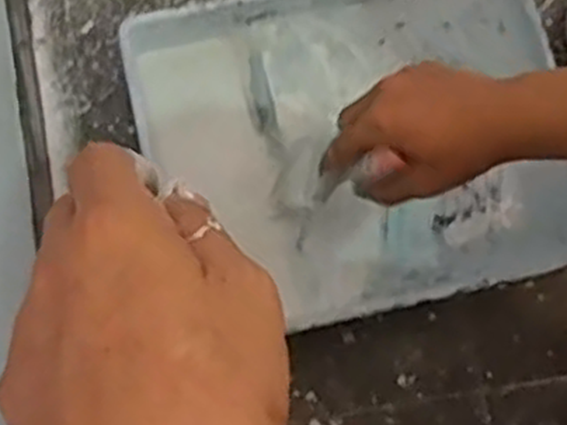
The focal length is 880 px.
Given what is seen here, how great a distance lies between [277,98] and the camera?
773 millimetres

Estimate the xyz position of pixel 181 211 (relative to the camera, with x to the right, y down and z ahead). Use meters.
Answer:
(-0.034, 0.000, 0.290)

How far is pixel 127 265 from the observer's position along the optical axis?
0.245 meters

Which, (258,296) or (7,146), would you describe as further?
(7,146)

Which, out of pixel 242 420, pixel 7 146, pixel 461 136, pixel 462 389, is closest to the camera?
pixel 242 420

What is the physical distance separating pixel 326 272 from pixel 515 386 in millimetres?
187

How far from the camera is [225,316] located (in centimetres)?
24.1

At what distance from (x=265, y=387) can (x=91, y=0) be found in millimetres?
660

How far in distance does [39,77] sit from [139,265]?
603 millimetres

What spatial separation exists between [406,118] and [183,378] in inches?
14.46

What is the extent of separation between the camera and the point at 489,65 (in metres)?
0.790

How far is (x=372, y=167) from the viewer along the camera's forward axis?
583 millimetres

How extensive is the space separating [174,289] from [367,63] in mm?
573

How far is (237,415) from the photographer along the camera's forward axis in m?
0.224

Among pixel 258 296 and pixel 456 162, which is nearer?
pixel 258 296

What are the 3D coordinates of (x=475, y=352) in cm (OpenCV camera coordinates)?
(16.3, 11.9, 77.3)

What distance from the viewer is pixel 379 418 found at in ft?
2.489

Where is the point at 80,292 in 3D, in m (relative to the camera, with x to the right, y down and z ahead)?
(-0.057, 0.022, 0.246)

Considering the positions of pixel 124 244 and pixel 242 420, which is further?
pixel 124 244

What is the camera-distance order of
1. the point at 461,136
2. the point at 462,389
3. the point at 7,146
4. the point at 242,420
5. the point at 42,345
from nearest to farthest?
1. the point at 242,420
2. the point at 42,345
3. the point at 461,136
4. the point at 7,146
5. the point at 462,389

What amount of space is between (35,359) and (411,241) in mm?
536

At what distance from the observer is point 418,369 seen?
30.12 inches

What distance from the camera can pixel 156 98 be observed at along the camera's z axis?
77.8 centimetres
